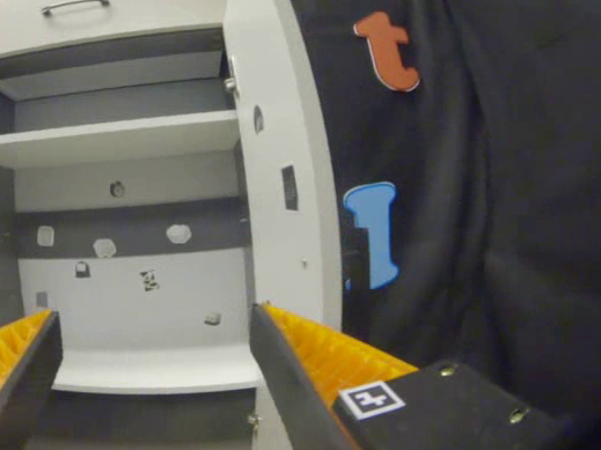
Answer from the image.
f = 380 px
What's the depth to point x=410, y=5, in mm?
around 1014 mm
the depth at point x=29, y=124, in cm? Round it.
around 61 cm
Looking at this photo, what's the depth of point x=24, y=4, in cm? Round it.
around 37 cm
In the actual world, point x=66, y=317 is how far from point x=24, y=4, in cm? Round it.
around 74 cm
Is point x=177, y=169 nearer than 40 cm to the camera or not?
no
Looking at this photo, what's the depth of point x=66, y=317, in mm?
around 678 mm
